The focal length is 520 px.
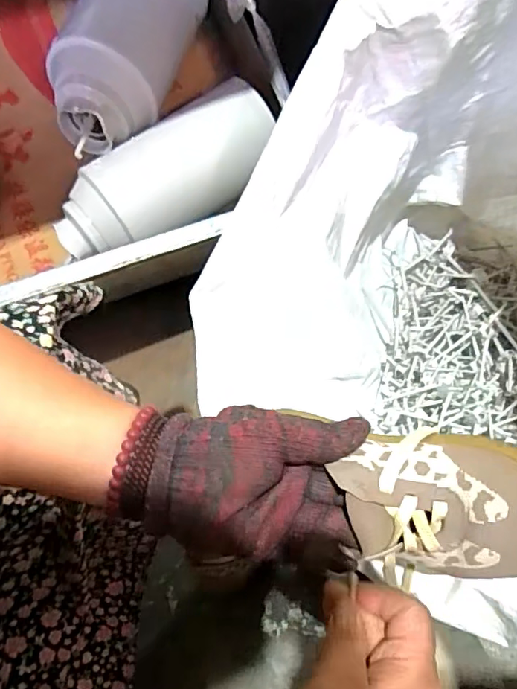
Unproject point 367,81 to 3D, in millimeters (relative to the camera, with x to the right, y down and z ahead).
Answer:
(154, -349, 761)

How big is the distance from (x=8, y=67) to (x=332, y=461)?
973mm

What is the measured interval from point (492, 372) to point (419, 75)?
511 mm

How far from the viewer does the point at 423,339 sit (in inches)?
39.43

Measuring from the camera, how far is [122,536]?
480mm

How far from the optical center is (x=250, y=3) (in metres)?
0.838

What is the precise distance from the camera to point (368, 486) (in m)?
0.302

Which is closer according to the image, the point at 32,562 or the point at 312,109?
the point at 32,562

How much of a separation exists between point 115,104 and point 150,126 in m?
0.051

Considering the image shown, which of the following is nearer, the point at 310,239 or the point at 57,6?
the point at 310,239

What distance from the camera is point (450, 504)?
11.71 inches

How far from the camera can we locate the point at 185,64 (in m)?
0.996

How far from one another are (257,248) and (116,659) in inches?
20.26

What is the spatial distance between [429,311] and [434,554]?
0.793 metres

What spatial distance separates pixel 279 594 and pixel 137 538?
280 millimetres

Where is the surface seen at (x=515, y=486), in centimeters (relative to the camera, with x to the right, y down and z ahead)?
(15.3, 8.4, 28.6)

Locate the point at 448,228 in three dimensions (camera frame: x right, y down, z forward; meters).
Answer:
(0.401, -0.236, 1.100)

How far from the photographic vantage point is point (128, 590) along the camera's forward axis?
0.537 metres

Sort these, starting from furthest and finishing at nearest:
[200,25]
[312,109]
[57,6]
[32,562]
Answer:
1. [57,6]
2. [200,25]
3. [312,109]
4. [32,562]

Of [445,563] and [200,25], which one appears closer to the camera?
[445,563]

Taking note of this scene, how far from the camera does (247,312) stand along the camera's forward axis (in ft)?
2.364

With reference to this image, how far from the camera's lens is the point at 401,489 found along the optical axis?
0.988ft

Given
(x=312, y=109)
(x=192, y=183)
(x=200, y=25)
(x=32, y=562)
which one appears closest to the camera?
(x=32, y=562)
